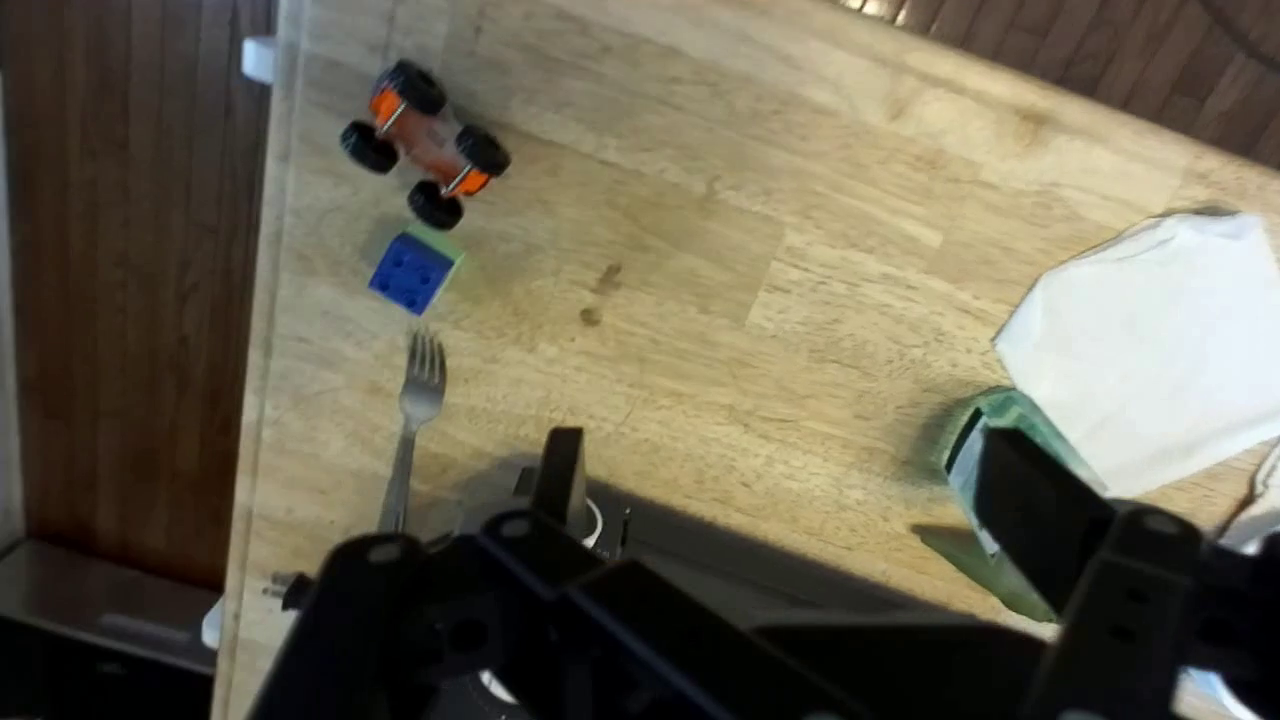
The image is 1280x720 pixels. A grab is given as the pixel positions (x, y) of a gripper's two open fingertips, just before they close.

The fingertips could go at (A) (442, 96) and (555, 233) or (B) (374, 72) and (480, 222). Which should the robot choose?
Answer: B

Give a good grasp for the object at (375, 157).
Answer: [[396, 192], [479, 88]]

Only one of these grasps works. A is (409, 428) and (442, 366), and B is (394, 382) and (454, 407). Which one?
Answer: B

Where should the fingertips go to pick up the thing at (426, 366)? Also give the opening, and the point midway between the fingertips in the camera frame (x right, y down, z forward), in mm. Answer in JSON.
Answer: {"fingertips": [[378, 438], [440, 454]], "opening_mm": 41, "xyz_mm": [-152, 52, 470]}

